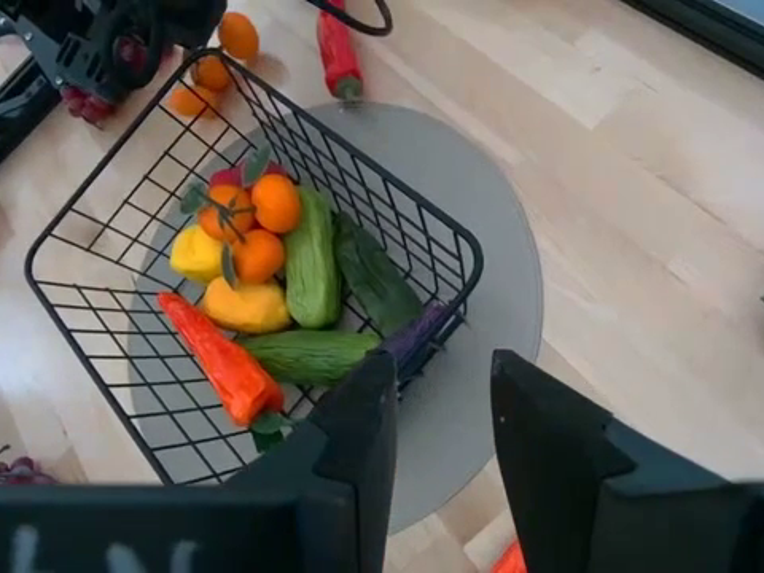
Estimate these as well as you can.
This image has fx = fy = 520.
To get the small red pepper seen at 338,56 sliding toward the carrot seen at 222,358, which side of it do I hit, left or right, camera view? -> Right
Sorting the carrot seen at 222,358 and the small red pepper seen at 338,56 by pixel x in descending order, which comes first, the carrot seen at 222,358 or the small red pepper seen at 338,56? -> The small red pepper
